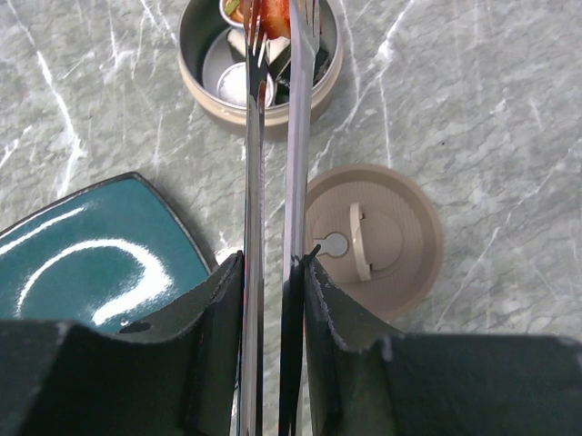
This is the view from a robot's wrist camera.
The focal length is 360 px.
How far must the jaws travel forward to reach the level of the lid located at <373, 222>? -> Around 3.2 inches forward.
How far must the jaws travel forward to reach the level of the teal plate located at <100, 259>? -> Around 2.3 inches forward.
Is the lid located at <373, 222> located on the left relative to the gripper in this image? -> No.
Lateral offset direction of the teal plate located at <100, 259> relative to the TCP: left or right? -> I'd say left.
